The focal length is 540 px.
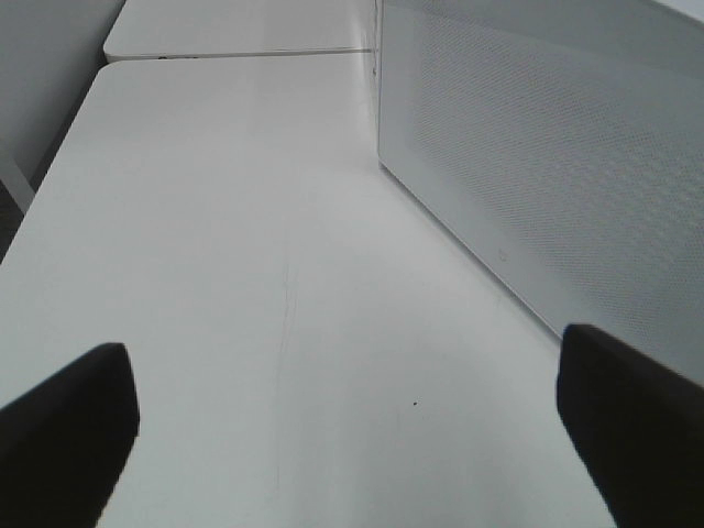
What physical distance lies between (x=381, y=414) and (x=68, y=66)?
56.6 cm

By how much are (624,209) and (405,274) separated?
0.19 metres

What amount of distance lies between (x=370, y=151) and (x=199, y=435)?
0.32 m

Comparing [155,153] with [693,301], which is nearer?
[693,301]

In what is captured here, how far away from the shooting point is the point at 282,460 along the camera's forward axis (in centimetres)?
34.6

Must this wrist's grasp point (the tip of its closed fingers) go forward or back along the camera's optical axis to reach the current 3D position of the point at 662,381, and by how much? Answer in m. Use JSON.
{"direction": "back", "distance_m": 0.028}

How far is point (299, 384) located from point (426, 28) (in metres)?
0.27

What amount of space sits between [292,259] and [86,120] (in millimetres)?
320

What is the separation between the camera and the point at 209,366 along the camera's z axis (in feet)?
1.29

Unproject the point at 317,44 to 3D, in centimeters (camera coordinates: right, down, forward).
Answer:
(-4.2, -25.2, 70.1)

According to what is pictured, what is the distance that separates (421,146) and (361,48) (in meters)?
0.29

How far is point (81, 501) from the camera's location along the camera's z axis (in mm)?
99

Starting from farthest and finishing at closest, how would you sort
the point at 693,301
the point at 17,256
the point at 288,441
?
the point at 17,256, the point at 288,441, the point at 693,301

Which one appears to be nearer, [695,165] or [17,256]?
[695,165]

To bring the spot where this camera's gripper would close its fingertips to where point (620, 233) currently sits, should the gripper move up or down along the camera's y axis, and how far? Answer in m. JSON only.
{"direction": "up", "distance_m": 0.035}

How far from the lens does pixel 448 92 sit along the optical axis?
393 mm

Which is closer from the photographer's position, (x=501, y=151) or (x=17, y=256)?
(x=501, y=151)

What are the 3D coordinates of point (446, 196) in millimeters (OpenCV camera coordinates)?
(80, -36, 452)

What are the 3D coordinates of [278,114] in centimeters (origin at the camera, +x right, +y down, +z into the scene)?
(-7.9, -13.9, 60.2)

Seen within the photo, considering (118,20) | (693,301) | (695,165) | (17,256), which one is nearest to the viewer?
(695,165)

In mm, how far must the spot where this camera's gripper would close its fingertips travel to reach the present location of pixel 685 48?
215

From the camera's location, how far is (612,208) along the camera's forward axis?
303 millimetres

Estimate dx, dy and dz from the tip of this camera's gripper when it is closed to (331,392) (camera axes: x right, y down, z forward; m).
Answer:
(-0.013, 0.074, 0.256)

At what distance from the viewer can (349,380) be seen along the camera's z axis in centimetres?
38.3

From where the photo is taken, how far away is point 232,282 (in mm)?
445

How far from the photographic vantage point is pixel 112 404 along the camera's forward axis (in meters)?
0.11

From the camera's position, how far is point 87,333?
0.42 metres
